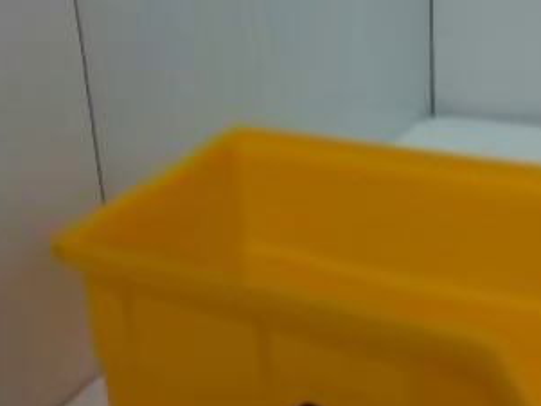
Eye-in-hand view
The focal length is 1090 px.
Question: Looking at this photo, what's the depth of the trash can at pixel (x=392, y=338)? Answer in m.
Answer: 0.368 meters from the camera.

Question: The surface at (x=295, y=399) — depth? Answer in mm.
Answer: It's about 407 millimeters away.

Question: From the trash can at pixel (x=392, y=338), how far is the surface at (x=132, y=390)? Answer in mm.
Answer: Straight line: 137 millimeters.

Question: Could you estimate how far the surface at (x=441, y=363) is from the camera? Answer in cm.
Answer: It's 36.3 centimeters away.

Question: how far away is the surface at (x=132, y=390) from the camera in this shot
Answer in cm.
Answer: The depth is 45.8 centimeters.

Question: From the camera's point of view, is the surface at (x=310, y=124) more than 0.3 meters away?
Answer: Yes.

